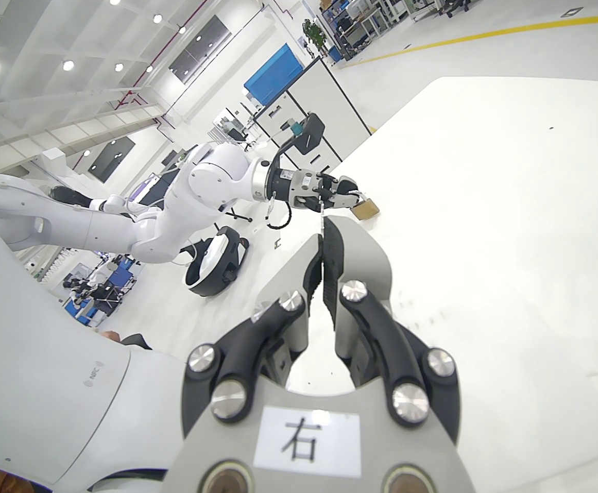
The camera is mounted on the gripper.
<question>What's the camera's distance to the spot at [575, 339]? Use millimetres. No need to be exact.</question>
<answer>173 mm</answer>
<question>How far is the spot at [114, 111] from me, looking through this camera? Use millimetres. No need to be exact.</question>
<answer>5096 mm</answer>
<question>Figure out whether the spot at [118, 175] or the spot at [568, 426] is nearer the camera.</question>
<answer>the spot at [568, 426]</answer>
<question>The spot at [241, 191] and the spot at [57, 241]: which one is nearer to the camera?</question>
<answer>the spot at [241, 191]</answer>
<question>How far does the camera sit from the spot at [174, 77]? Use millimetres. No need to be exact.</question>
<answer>5301 mm</answer>
